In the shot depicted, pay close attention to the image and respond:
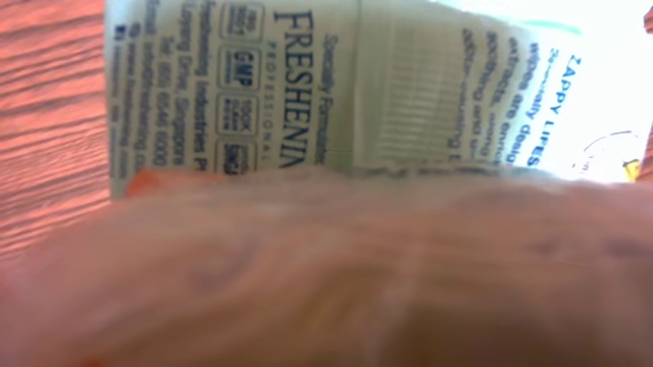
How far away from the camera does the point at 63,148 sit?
155 mm

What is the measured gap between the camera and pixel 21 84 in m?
0.146

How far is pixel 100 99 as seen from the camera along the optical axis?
0.153m

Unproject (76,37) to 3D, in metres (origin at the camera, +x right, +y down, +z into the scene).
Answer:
(-0.112, -0.066, 0.145)

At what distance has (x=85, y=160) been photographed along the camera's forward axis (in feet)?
0.517

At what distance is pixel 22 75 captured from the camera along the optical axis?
0.146 m

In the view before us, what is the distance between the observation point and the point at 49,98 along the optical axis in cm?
14.9

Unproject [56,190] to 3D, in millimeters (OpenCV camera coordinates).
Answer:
(-131, 3, 158)

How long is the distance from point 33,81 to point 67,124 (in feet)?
0.073

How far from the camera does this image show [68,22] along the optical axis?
5.66 inches

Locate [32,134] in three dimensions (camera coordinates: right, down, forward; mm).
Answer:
(-136, -23, 151)

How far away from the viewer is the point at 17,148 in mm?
152

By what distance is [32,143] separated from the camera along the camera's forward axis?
152 mm
